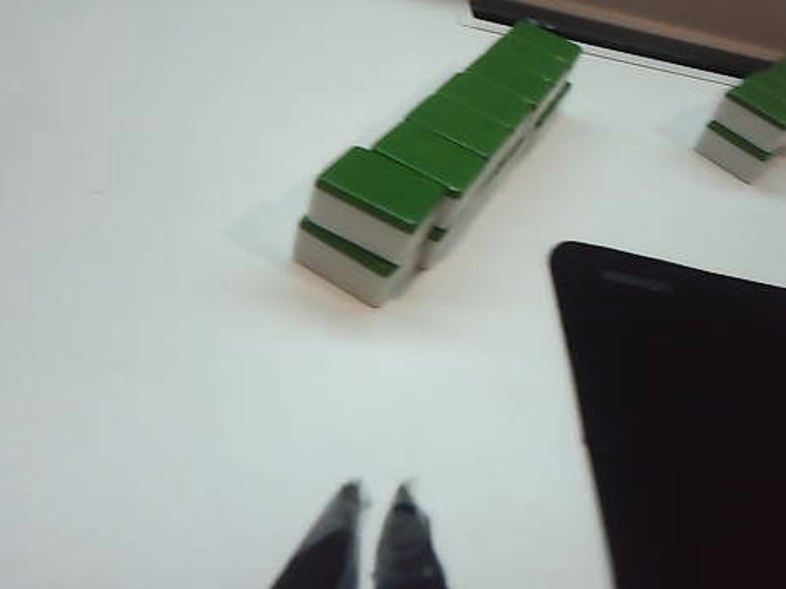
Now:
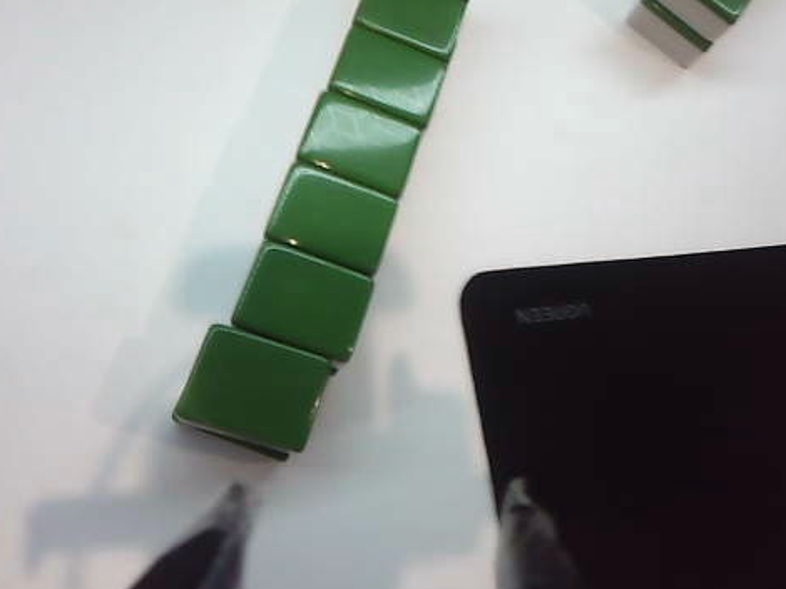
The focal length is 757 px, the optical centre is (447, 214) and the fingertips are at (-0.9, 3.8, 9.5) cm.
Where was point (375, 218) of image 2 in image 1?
[493, 131]
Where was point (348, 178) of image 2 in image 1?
[475, 108]
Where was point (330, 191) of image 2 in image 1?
[460, 109]
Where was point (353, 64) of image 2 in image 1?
[484, 66]
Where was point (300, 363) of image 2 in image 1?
[423, 183]
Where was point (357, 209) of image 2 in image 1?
[479, 123]
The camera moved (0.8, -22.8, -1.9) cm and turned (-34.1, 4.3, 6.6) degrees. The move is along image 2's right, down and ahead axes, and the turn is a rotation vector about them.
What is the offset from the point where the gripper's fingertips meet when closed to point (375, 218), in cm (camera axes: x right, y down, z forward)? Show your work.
Same point in image 1: (493, 131)
Lens distortion: small
Without the rotation = (493, 131) rotated by (34.1, -4.3, -6.6) degrees = (395, -431)
Parallax in y = -431 - 218 = -649 px
Pixels from centre = -431 - 214 = -645 px
Depth = (focal length * move down - pixels from centre * move ahead) / parallax = (757 * (-22.8) - (-645) * (-1.9)) / (-649) = (-17259.6 - 1225.5) / (-649) = -18485.1 / (-649) = 28.5 cm
Right of the camera = (x - centre x) * depth / focal length = (375 - 447) * 28.5 / 757 = -2.7 cm
Down from the camera = (y - centre y) * depth / focal length = (218 - 214) * 28.5 / 757 = 0.2 cm
Offset = (right, down, depth) - fingertips = (-2.7, 0.2, 28.5) - (-0.9, 3.8, 9.5) = (-1.8, -3.6, 19.0) cm
If I closed now, would that point be between the fingertips? no
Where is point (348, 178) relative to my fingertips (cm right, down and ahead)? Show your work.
Same point in image 1: (475, 108)
Lens distortion: small
Without the rotation = (475, 108) rotated by (34.1, -4.3, -6.6) degrees = (367, -469)
Parallax in y = -469 - 178 = -647 px
Pixels from centre = -469 - 214 = -683 px
Depth = (focal length * move down - pixels from centre * move ahead) / parallax = (757 * (-22.8) - (-683) * (-1.9)) / (-647) = (-17259.6 - 1297.7) / (-647) = -18557.3 / (-647) = 28.7 cm
Right of the camera = (x - centre x) * depth / focal length = (348 - 447) * 28.7 / 757 = -3.8 cm
Down from the camera = (y - centre y) * depth / focal length = (178 - 214) * 28.7 / 757 = -1.4 cm
Offset = (right, down, depth) - fingertips = (-3.8, -1.4, 28.7) - (-0.9, 3.8, 9.5) = (-2.9, -5.2, 19.2) cm
If I closed now, would that point be between the fingertips? no
